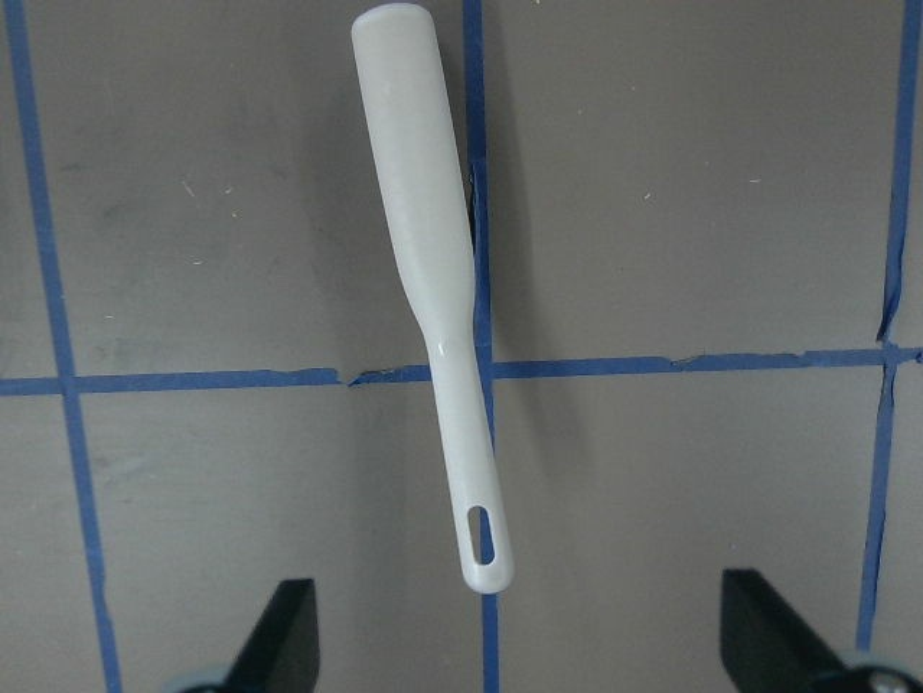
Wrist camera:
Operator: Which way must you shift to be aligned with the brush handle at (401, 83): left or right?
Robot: left
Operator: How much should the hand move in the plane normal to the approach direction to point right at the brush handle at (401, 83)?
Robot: left: 0.04 meters and up: 0.16 meters
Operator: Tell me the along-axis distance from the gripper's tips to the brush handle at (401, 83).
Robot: 0.16 meters
